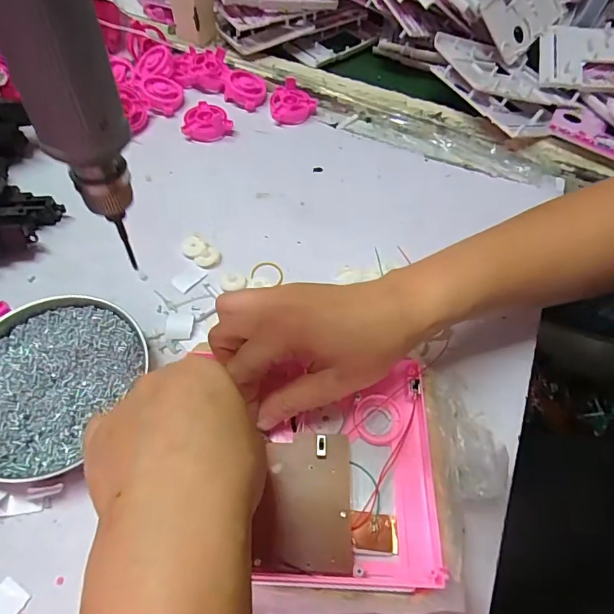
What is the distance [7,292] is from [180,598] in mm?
340

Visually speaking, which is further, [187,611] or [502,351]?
[502,351]

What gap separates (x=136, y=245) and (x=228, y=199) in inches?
3.93

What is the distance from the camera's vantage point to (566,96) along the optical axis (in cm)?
49.6

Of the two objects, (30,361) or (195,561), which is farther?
(30,361)

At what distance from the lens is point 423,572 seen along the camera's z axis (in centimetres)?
24.2

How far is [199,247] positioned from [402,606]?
0.306 metres

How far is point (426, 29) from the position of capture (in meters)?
0.521

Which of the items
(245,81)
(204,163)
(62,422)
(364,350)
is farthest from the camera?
(245,81)

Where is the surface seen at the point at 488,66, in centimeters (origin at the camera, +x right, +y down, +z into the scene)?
(21.9, -29.1, 52.1)

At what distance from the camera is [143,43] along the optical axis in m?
0.522

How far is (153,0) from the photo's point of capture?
595mm

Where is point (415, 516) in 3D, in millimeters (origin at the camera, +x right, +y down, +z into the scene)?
(64, 125, 262)

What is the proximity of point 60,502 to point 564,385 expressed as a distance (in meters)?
0.960

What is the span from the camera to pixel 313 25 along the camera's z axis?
560 millimetres

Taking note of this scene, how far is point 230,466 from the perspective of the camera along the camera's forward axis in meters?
0.170

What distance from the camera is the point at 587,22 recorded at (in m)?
0.543

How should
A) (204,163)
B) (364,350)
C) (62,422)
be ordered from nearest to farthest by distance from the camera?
1. (364,350)
2. (62,422)
3. (204,163)

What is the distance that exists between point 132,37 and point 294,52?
0.202m

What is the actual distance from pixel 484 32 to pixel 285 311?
50.3 cm

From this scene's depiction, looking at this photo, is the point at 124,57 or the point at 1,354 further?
the point at 124,57

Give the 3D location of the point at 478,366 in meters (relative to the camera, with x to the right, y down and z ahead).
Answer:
(0.138, 0.047, 0.352)

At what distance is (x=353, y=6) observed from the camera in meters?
0.562
